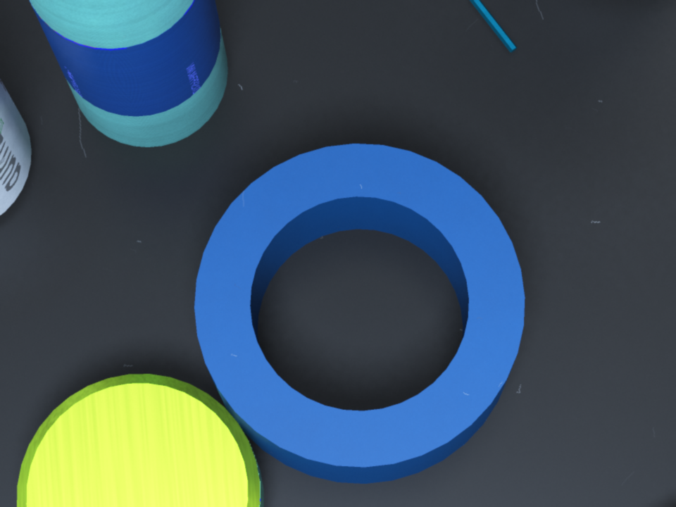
Prompt: Work out how far the point at 227,125 is from the camera's viewpoint.
A) 78.0 cm
B) 128.4 cm
C) 47.4 cm
D) 211.3 cm
Response: A)

Prompt: Work out how far the point at 401,463 is from the camera's viewpoint.
A) 70.8 cm
B) 45.2 cm
C) 28.9 cm
Response: A)

Prompt: Work out how far the point at 196,305 is from the camera's viewpoint.
A) 260.5 cm
B) 37.5 cm
C) 136.5 cm
D) 71.6 cm
Response: D)

